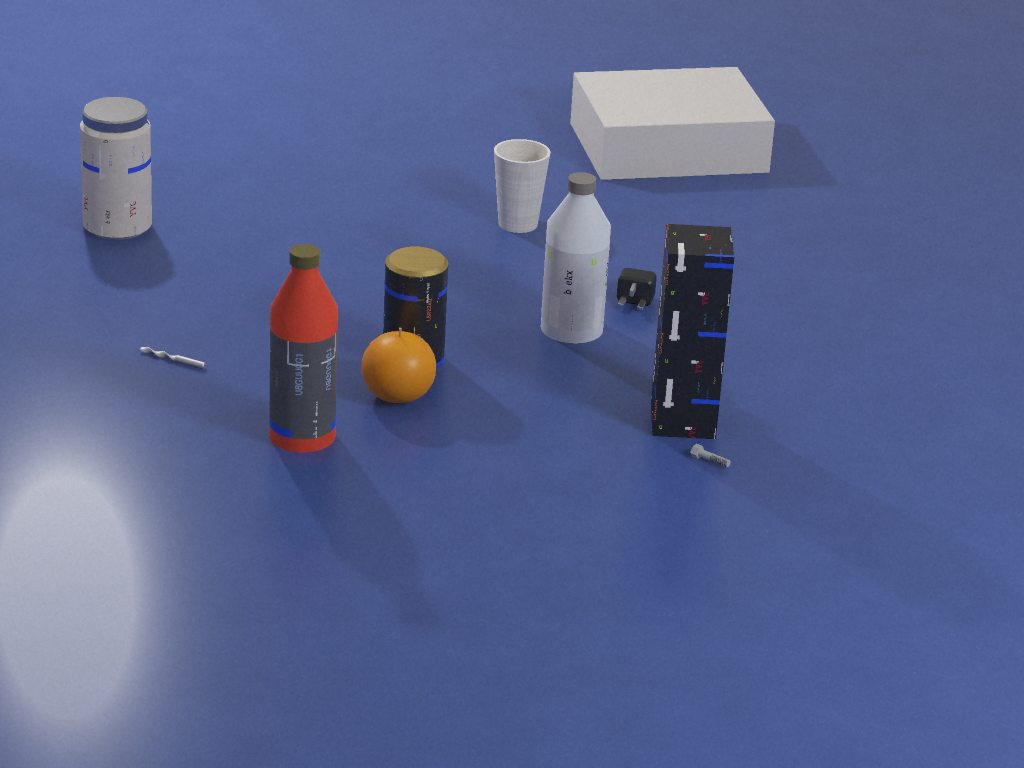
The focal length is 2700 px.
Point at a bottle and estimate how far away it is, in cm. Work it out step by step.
Position in the image: (576, 265)
Edge pixels: (570, 342), (582, 172)
Span in the image = √((582 − 570)² + (342 − 172)²) = 170 px
Real span ≈ 19.0 cm
Distance = focal length × real span ÷ span in the image = 2700 × 19.0 ÷ 170 = 301.8 cm
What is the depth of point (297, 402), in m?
2.677
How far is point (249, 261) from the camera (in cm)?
306.5
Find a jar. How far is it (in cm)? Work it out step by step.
Position in the image: (116, 168)
Edge pixels: (114, 97), (117, 239)
Span in the image = √((117 − 114)² + (239 − 97)²) = 142 px
Real span ≈ 16.1 cm
Distance = focal length × real span ÷ span in the image = 2700 × 16.1 ÷ 142 = 306.1 cm
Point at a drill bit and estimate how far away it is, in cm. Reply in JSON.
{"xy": [175, 358], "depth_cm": 284.8}
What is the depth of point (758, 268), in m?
3.114
